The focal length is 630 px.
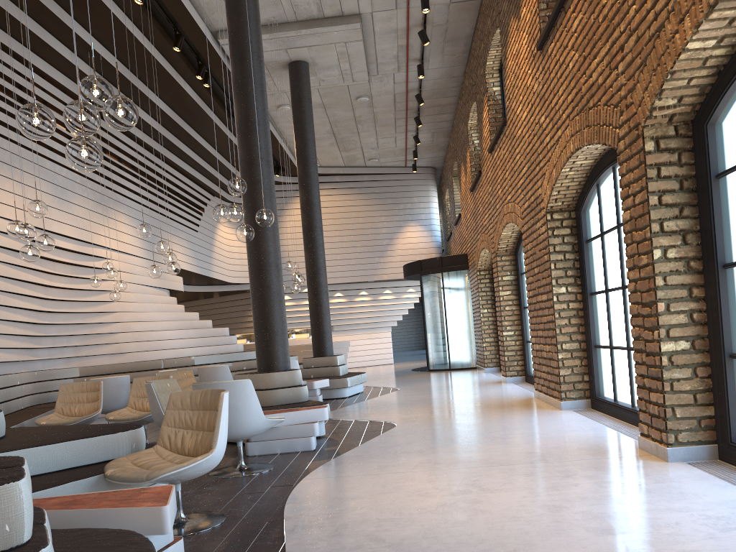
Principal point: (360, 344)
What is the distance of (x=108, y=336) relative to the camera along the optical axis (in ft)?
35.8

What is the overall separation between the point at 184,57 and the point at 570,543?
1069 centimetres

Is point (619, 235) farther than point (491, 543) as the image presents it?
Yes

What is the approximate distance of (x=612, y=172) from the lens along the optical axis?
19.2 feet

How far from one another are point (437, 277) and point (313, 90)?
517 centimetres

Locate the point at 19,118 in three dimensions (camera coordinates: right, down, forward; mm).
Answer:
(-1572, -1042, 2916)

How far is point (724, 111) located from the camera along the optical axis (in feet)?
12.7

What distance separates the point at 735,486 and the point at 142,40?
32.4ft

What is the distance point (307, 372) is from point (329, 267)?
28.3ft

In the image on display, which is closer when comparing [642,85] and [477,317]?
[642,85]

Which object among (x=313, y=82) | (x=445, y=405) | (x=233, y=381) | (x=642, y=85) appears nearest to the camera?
(x=642, y=85)

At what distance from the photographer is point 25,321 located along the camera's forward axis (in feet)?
29.3

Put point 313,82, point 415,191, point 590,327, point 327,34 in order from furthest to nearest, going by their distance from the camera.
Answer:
point 415,191 > point 313,82 > point 327,34 > point 590,327

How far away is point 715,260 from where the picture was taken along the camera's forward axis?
4016 mm

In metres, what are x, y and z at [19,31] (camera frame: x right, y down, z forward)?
(-4.50, -4.13, 8.36)

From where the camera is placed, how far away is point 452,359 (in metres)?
15.3

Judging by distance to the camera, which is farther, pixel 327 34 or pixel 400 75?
pixel 400 75

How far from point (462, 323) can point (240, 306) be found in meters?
8.25

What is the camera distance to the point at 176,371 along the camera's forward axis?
351 inches

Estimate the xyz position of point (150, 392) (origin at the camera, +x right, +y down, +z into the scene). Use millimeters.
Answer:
(-1930, 436, 5821)

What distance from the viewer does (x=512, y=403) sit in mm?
8019

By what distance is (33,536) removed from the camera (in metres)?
1.77

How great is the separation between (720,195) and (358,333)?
56.2ft
